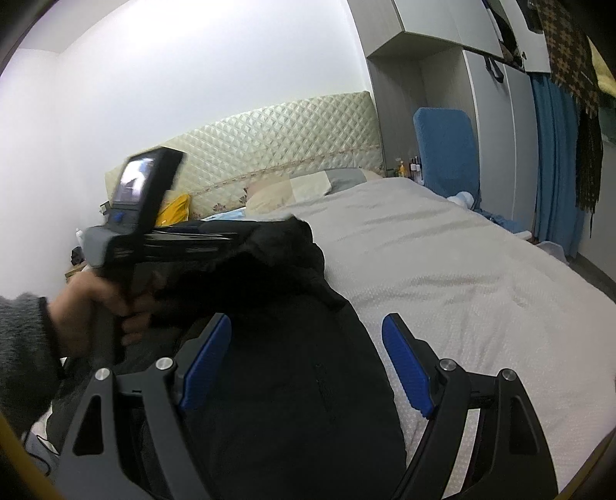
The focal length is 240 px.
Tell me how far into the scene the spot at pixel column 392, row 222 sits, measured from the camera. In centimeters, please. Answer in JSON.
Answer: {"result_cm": 62.7}
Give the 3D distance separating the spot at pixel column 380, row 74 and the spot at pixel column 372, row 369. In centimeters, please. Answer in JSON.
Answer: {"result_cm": 146.6}
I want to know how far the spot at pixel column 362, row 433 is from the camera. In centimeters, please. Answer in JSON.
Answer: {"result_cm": 15.9}
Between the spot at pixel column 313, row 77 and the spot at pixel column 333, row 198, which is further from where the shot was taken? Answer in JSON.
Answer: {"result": "spot at pixel column 313, row 77"}
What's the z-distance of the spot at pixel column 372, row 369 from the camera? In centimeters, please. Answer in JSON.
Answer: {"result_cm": 22.6}
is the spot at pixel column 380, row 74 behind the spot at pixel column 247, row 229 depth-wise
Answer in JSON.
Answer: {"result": true}
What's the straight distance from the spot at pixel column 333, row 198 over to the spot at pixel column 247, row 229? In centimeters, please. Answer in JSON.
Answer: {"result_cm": 58.4}
